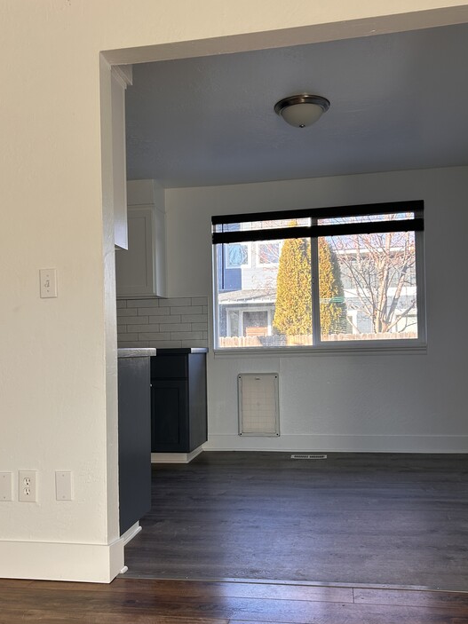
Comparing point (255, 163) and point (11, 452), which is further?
point (255, 163)

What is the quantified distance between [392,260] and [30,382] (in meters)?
3.56

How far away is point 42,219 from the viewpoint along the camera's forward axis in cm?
227

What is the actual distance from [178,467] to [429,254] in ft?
9.07

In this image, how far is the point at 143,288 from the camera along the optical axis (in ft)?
16.2

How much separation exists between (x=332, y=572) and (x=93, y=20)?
2333 millimetres

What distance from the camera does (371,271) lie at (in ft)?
16.3

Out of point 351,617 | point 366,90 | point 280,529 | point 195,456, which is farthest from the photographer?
point 195,456

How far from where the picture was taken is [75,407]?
2.20 metres

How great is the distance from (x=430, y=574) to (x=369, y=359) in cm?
287

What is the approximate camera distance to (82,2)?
89.2 inches

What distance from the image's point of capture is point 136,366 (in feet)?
8.82

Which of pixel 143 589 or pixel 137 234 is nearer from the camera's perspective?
pixel 143 589

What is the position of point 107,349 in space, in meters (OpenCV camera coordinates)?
(-0.50, 0.15, 2.22)

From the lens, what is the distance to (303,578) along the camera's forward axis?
82.3 inches

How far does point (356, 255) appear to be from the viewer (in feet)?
16.4

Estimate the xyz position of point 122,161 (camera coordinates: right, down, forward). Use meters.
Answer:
(-0.50, -0.68, 2.57)

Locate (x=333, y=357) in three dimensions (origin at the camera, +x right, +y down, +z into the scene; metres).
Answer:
(0.87, 0.40, 4.93)

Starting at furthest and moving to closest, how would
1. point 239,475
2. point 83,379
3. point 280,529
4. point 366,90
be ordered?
point 239,475 > point 366,90 > point 280,529 > point 83,379

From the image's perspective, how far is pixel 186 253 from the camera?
17.3 feet

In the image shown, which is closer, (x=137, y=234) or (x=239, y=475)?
(x=239, y=475)

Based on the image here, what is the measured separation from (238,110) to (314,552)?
257 cm

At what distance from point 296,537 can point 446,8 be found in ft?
7.31
